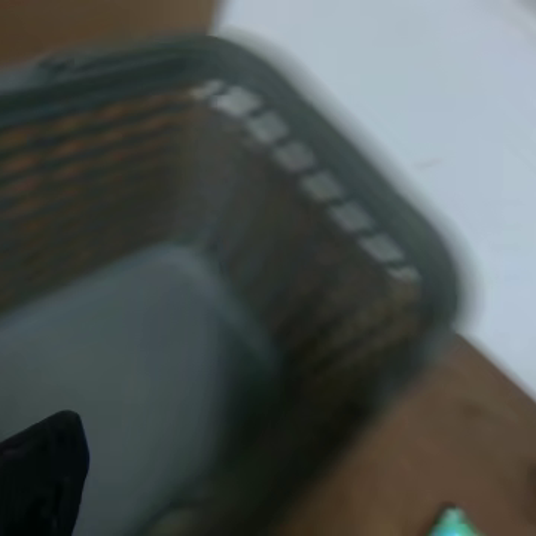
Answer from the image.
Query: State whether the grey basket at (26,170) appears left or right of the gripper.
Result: left
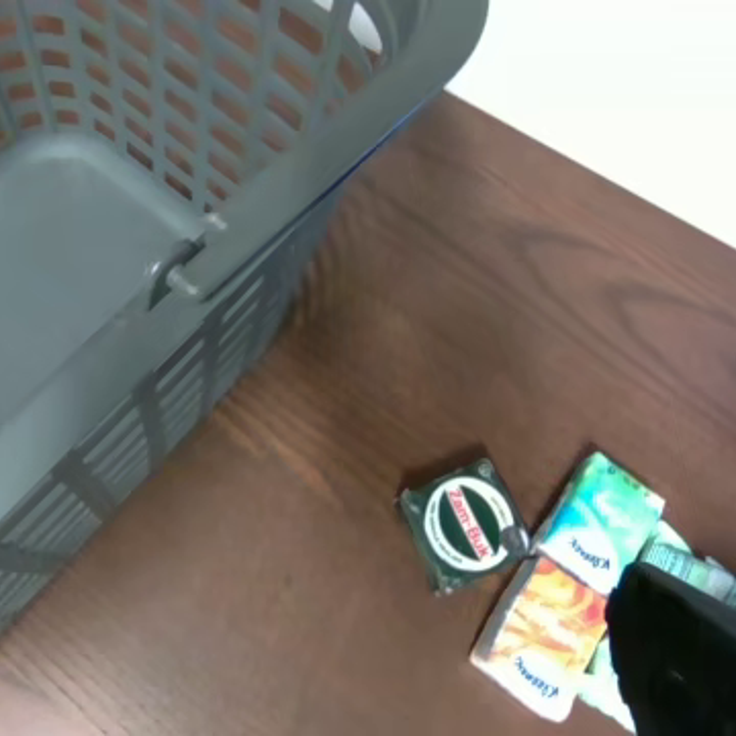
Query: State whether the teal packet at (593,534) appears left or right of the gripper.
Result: right
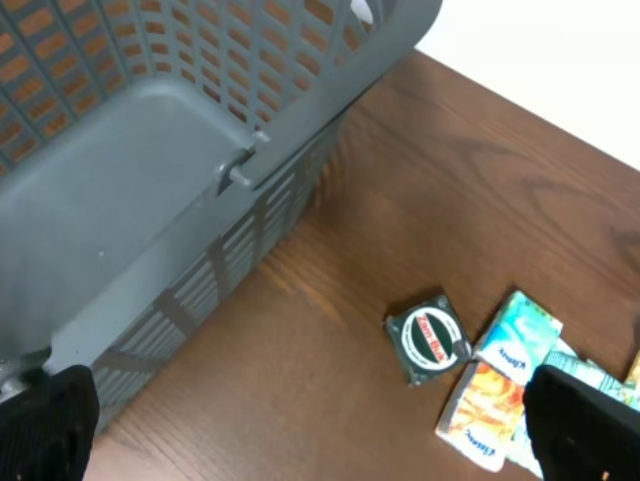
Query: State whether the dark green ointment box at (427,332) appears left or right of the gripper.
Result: right
